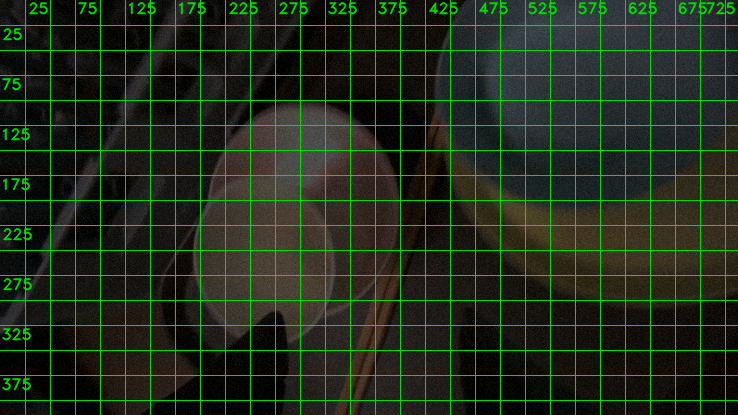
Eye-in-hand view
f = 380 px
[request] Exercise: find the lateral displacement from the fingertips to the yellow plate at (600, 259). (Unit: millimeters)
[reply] Roughly 127 millimetres right for the yellow plate at (600, 259).
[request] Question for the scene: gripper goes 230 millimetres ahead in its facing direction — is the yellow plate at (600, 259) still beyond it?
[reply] no
